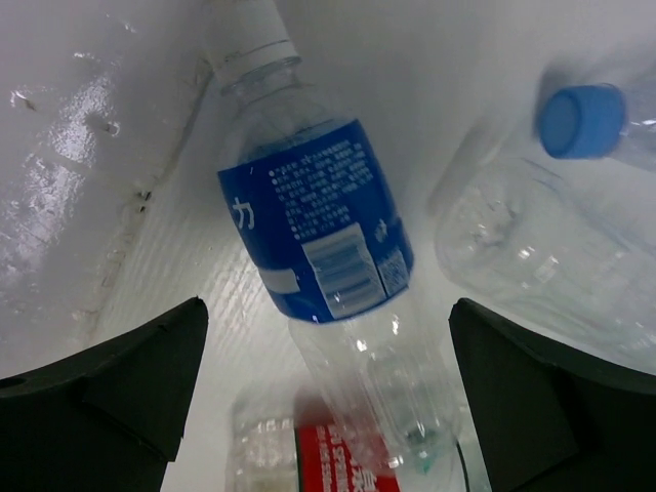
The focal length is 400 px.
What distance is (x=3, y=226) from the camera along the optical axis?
0.584 ft

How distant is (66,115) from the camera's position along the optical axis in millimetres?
165

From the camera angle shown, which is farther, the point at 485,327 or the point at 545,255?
the point at 545,255

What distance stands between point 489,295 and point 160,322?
18.4 centimetres

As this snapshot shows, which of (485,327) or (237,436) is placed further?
(237,436)

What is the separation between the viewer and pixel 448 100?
0.630 ft

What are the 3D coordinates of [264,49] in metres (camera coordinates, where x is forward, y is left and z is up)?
(0.149, 0.026, 0.075)

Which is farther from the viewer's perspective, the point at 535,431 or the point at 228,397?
the point at 228,397

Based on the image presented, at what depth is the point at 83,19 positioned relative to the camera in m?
0.154

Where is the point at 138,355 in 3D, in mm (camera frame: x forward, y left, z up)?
(98, 48, -26)

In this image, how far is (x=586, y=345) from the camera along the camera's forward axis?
0.856ft

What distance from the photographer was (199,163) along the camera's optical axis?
18.6 centimetres

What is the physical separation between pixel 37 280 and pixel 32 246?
0.017m

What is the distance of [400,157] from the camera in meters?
0.199

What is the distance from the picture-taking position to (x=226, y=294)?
21.2 cm

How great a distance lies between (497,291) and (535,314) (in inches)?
1.30

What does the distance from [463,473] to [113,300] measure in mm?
205
